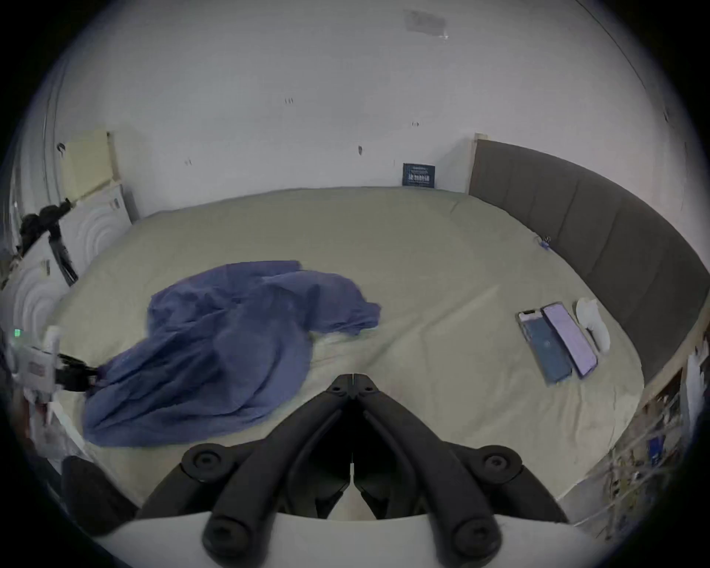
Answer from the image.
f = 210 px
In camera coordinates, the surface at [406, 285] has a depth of 0.36 metres.
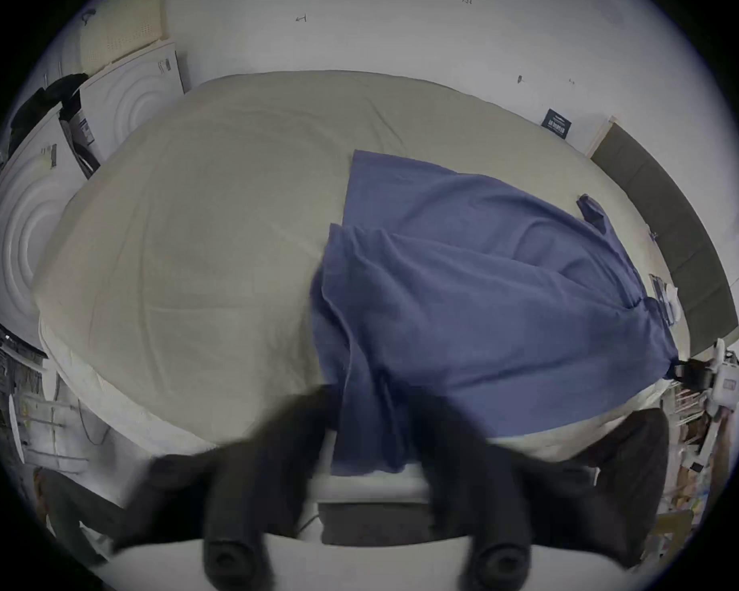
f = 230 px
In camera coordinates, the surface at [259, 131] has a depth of 0.28 metres.
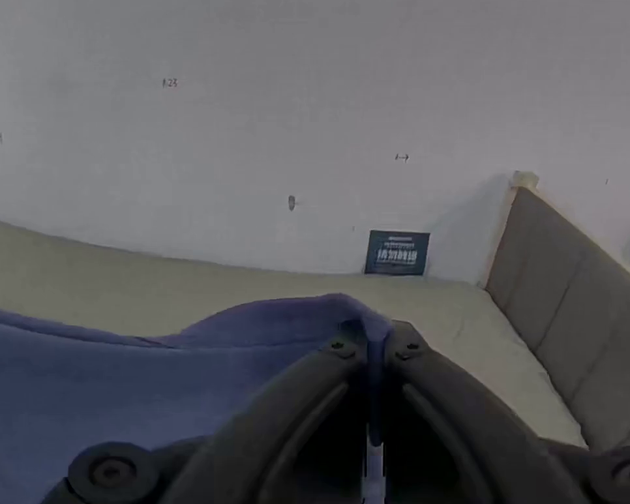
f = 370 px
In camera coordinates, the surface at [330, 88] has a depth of 0.80 metres.
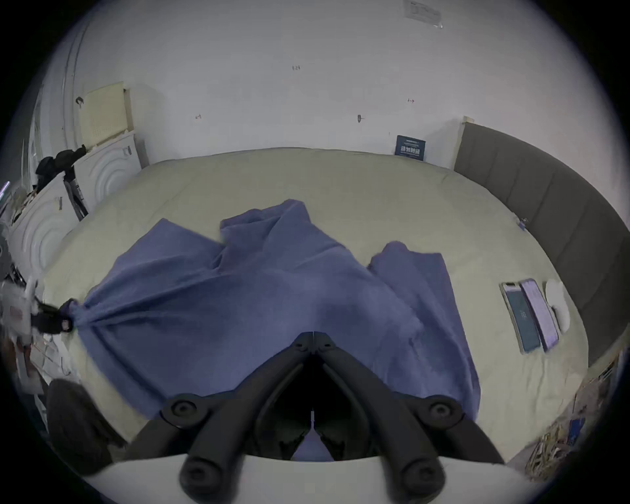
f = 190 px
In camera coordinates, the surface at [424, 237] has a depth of 0.32 metres.
